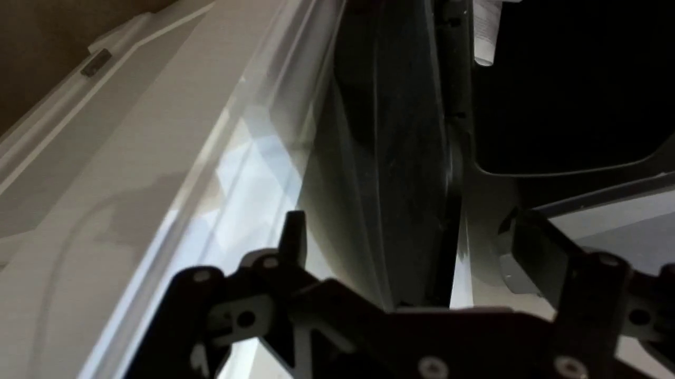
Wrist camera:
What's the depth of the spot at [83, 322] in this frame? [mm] 145
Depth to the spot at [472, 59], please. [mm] 423
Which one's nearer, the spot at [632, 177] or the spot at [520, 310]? spot at [632, 177]
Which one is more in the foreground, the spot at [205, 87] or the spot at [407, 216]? spot at [205, 87]
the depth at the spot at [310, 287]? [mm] 96
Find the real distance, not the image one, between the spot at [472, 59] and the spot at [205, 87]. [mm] 299
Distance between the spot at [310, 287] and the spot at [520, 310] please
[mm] 733
